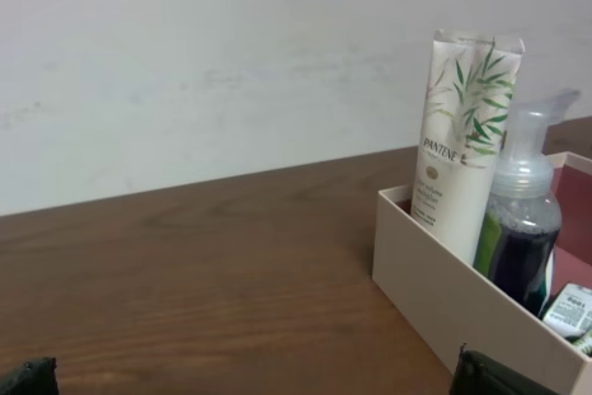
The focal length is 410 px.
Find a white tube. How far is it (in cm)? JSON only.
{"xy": [477, 59], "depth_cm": 23.8}
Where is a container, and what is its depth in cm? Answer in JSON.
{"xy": [460, 311], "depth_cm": 26.1}
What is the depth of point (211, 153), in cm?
60.2
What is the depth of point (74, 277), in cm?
44.1
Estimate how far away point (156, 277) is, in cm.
42.6
